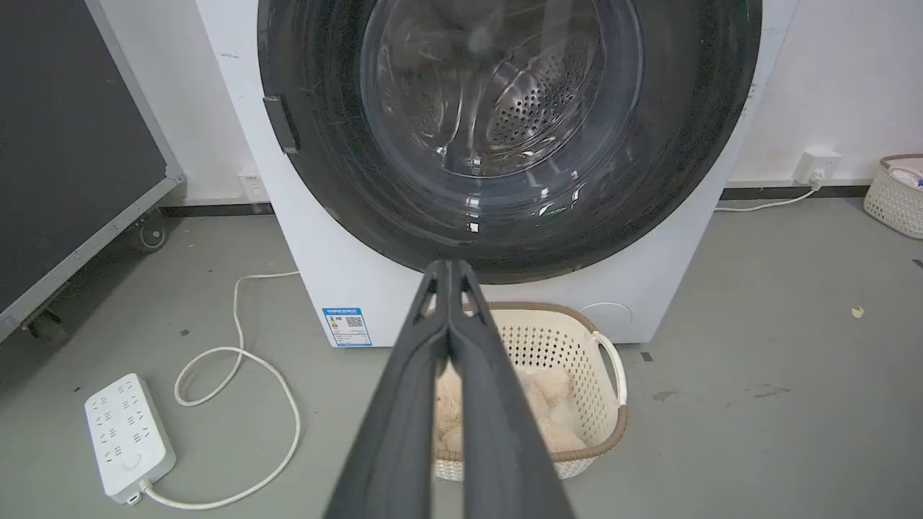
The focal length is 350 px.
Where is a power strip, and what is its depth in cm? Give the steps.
Position in the image: (135, 456)
Edges: (95, 454), (162, 426)
Size in pixels = sqrt((162 - 95)**2 + (454 - 426)**2) = 73 px
True size ~ 11.0 cm
Depth = focal length * true size / size in pixels = 350 * 11.0 / 73 = 52.7 cm
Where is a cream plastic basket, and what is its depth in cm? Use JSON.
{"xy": [552, 337], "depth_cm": 59.6}
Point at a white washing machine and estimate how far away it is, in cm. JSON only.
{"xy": [505, 134], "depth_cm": 45.6}
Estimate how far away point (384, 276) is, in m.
0.557
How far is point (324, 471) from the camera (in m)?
0.534
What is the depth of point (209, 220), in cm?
116.7
